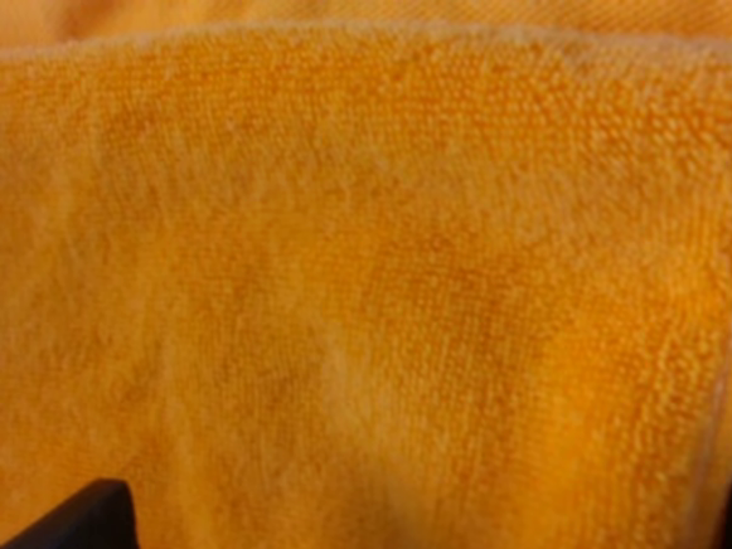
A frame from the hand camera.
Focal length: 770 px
<question>Using the camera on the wrist, should the hand be nudged up or down to point right at the towel at pixel [405, 277]?</question>
<answer>Up.</answer>
<question>How far must I push the gripper forward so the fingertips line up with the towel at pixel [405, 277]? (Unit: inches)</question>
<answer>1.3 in.</answer>
